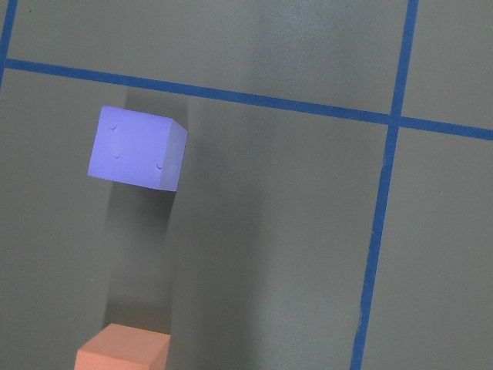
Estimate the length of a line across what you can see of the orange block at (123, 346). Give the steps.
Physical size ≈ 7.4 cm
Opposite edges: (82, 346), (168, 346)
Apparent size = 168 - 82 = 86 px
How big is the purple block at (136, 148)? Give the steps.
Physical size ≈ 7.7 cm
Opposite edges: (95, 140), (182, 157)
Apparent size = sqrt((182 - 95)^2 + (157 - 140)^2) = 89 px
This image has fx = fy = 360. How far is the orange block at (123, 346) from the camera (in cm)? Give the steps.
Distance from the camera = focal length * physical size / apparent size = 360 * 7.4 / 86 = 31.0 cm
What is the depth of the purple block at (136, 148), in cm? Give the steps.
Distance from the camera = focal length * physical size / apparent size = 360 * 7.7 / 89 = 31.1 cm
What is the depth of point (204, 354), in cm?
34.1
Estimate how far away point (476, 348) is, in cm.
32.8
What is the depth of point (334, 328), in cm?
33.6
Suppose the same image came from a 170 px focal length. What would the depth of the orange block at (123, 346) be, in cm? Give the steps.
Distance from the camera = focal length * physical size / apparent size = 170 * 7.4 / 86 = 14.6 cm
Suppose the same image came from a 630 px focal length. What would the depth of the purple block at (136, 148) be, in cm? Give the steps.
Distance from the camera = focal length * physical size / apparent size = 630 * 7.7 / 89 = 54.5 cm
